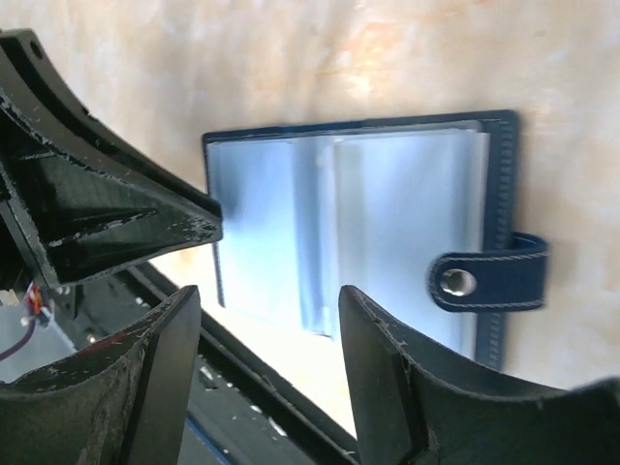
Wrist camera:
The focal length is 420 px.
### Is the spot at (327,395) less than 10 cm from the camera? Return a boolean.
false

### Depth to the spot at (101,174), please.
16.6 cm or so.

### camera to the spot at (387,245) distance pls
I'd estimate 17.4 cm.

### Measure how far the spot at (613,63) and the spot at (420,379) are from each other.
It's about 11.9 cm.

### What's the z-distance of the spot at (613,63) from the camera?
13.0 cm.

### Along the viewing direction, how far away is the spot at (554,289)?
Looks like 15.2 cm.

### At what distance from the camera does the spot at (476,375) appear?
Its depth is about 7.5 cm.

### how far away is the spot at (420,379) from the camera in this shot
Approximately 7.1 cm.

